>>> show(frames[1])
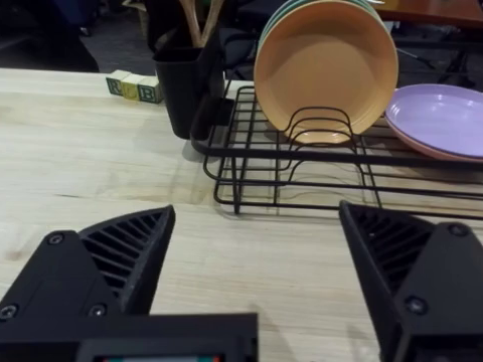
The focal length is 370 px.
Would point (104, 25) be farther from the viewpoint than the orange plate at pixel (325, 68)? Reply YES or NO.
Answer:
YES
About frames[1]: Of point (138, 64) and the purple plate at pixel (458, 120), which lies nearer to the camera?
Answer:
the purple plate at pixel (458, 120)
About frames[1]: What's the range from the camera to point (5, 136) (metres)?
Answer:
about 0.517 m
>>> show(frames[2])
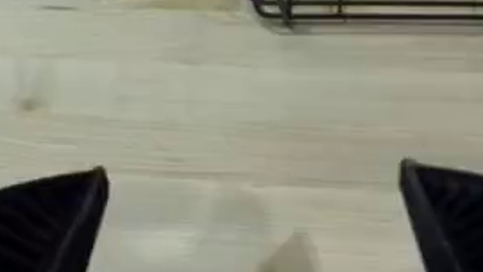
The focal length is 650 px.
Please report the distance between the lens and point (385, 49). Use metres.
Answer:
about 0.500 m
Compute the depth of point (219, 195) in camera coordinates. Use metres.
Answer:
about 0.491 m
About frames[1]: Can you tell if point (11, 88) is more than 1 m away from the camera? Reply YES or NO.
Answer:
NO
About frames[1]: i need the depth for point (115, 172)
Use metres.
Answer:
about 0.454 m
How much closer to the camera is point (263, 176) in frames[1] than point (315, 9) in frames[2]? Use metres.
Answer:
0.070 m
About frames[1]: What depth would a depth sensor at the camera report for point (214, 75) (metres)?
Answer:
about 0.465 m
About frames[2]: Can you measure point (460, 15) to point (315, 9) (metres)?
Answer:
about 0.110 m
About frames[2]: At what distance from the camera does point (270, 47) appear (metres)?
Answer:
about 0.512 m
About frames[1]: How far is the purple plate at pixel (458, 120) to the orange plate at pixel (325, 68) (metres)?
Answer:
about 0.196 m
